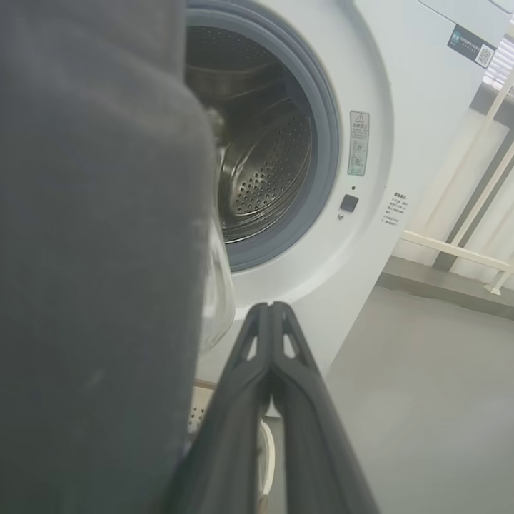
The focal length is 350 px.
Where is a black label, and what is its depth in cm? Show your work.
Pixel: (472, 46)
Opposite edges: (451, 35), (491, 59)
Span in the image = √((491 - 451)² + (59 - 35)²) = 47 px
True span ≈ 5.1 cm
Distance from the camera = focal length × true span / span in the image = 350 × 5.1 / 47 = 38.0 cm
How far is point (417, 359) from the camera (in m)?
0.924
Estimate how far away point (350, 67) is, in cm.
39.1
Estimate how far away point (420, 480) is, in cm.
61.8
